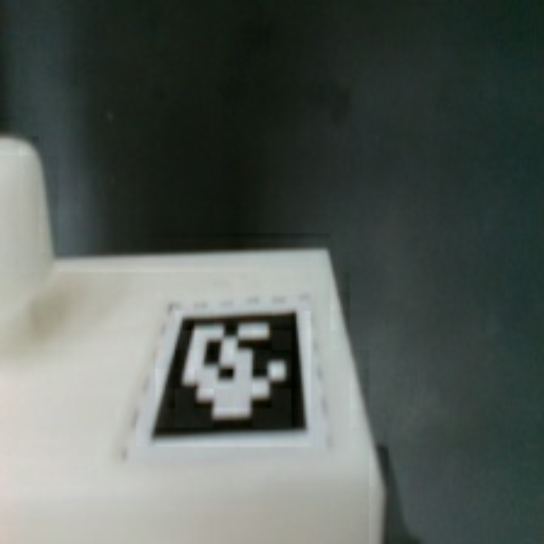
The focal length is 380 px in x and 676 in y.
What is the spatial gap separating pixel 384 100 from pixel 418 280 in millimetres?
39

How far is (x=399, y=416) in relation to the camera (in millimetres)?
152

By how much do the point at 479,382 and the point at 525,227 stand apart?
37 millimetres

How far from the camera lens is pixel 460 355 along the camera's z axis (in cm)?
14.6

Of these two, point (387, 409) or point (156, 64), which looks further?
point (387, 409)

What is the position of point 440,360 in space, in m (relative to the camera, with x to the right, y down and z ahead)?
(0.063, 0.020, 0.146)

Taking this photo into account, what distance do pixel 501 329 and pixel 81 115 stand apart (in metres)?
0.155

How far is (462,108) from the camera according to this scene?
0.127 m

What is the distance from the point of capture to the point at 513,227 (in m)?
0.135

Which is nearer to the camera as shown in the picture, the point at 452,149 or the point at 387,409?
the point at 452,149

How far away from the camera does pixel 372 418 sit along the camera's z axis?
0.152m

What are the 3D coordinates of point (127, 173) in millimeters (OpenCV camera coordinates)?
(-51, -18, 133)

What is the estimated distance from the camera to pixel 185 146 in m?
0.131

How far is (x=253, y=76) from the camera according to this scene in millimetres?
126

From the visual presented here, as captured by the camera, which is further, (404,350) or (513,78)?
(404,350)

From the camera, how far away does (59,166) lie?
0.133 m

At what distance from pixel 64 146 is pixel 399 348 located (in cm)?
12.6

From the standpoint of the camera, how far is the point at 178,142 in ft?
0.428

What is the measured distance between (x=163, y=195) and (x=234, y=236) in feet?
0.084

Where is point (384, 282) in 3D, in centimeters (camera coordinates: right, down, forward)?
(4.0, 0.3, 14.0)

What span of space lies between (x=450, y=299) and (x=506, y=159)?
0.033 metres
